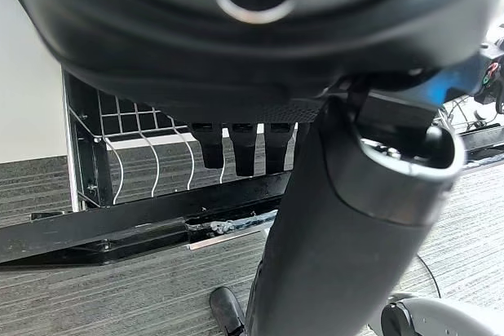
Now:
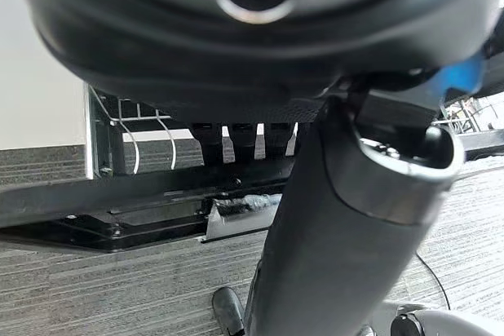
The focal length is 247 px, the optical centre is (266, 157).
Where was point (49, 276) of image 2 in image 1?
[48, 286]
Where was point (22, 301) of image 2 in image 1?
[23, 312]
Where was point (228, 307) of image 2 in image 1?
[226, 306]
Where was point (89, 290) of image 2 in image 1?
[88, 298]
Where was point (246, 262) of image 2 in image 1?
[241, 261]
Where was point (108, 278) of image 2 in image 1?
[107, 285]
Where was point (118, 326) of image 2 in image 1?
[119, 330]
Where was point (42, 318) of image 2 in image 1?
[45, 327]
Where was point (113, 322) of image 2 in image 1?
[114, 327]
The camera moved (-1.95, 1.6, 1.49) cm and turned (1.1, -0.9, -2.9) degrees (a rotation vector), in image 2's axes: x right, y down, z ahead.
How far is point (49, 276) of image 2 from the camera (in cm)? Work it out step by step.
Same point in image 1: (48, 286)
Lens distortion: small
Without the rotation = (48, 286) rotated by (-1.1, 0.9, 2.9) degrees = (46, 279)
Disparity in x = 46 - 49 = -3 px, too small to triangulate
Depth by eye ≈ 58.4 cm
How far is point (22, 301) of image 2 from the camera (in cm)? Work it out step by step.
Same point in image 1: (23, 312)
Lens distortion: small
Without the rotation = (23, 312) rotated by (-1.1, 0.9, 2.9) degrees = (20, 304)
Disparity in y = 304 - 301 = 3 px, too small to triangulate
Depth by eye ≈ 55.7 cm
